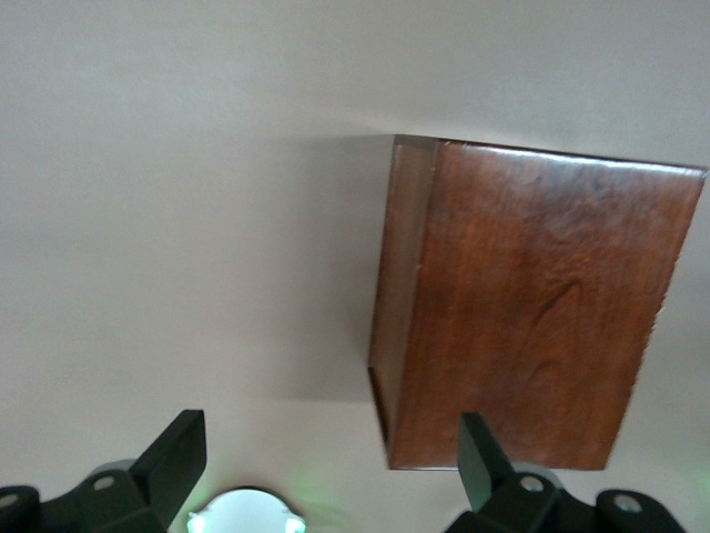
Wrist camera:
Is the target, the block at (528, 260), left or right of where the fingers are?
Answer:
right
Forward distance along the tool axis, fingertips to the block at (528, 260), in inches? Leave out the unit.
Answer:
9.6
